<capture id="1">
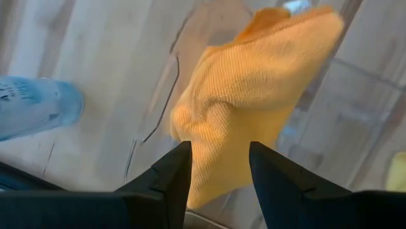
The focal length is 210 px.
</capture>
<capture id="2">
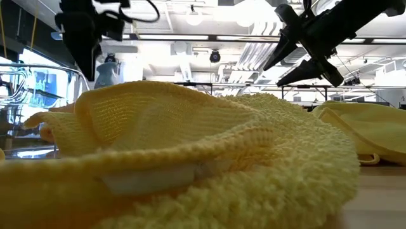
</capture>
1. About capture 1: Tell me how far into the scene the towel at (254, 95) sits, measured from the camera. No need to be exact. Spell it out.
Six inches
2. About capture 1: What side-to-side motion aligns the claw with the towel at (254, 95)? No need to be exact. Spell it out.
Right one inch
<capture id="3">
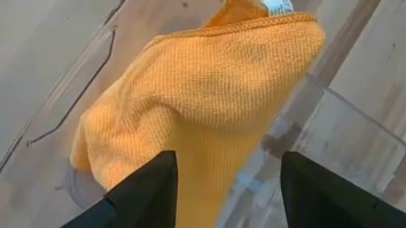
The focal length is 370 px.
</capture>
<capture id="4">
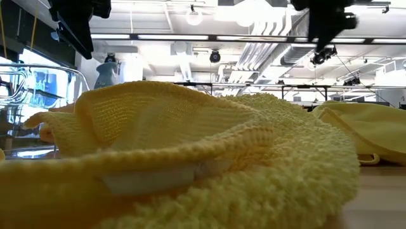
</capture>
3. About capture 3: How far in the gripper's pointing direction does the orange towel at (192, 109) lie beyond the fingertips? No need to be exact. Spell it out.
Three inches
